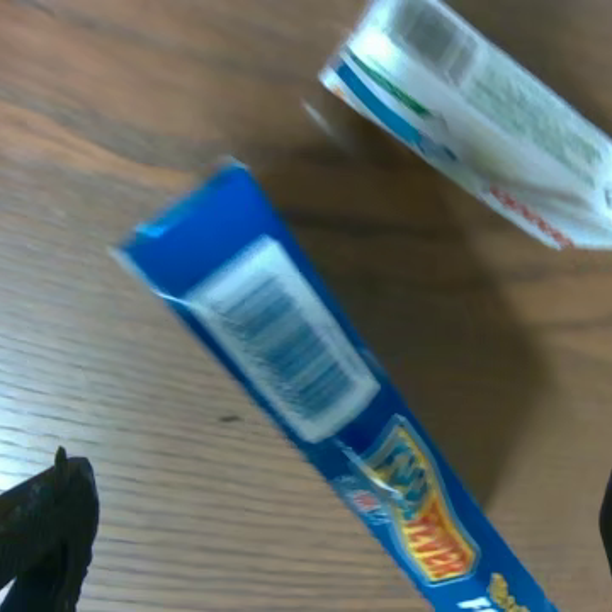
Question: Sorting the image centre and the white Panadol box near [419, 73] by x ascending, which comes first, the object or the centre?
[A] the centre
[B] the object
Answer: A

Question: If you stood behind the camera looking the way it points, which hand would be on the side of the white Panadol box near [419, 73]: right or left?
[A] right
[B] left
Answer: A

